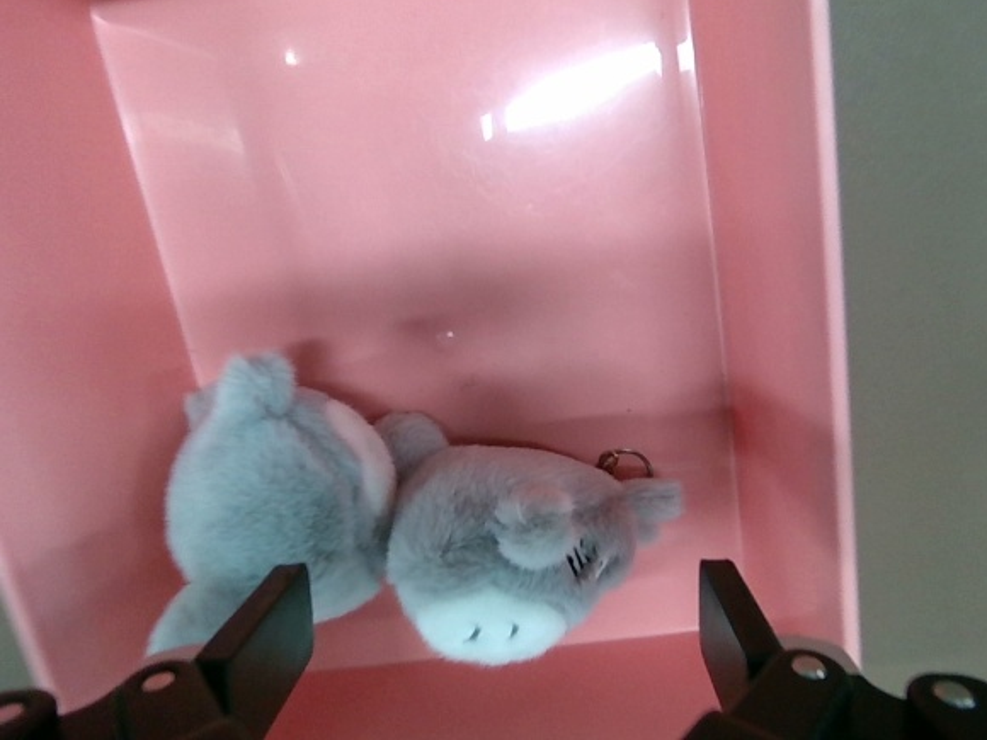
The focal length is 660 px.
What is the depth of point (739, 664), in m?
0.12
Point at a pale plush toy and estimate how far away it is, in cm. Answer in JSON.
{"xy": [513, 540], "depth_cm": 20.4}
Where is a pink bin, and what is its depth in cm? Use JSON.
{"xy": [504, 170], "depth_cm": 24.6}
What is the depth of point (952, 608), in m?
0.28
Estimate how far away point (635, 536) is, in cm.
24.2
